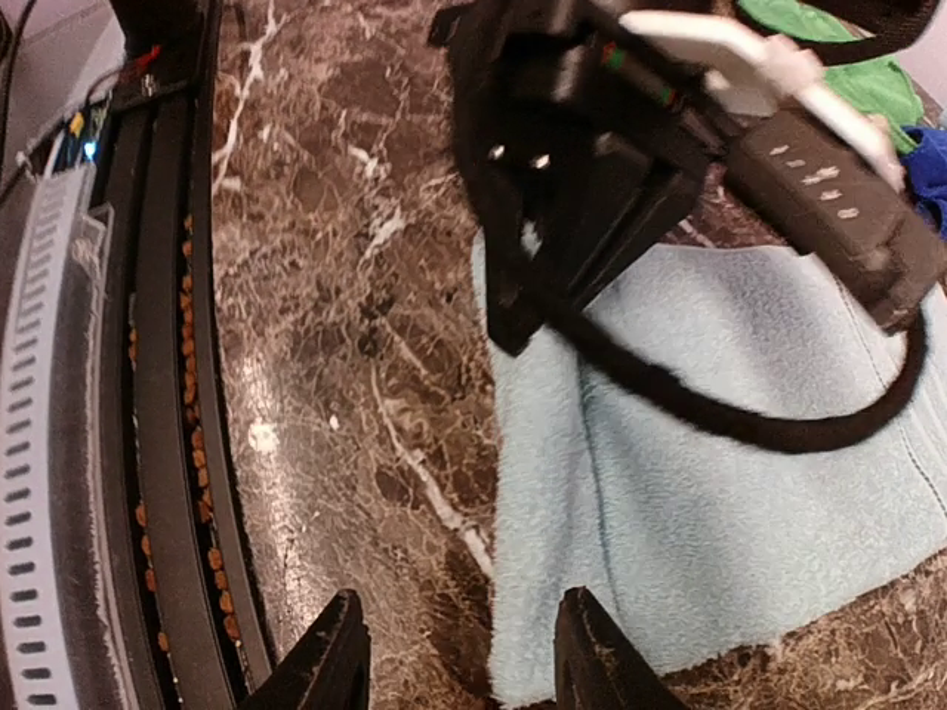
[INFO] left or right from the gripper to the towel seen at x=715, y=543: right
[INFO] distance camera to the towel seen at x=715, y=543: 149 millimeters
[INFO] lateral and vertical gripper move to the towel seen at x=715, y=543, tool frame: 86 millimeters to the right; 35 millimeters down
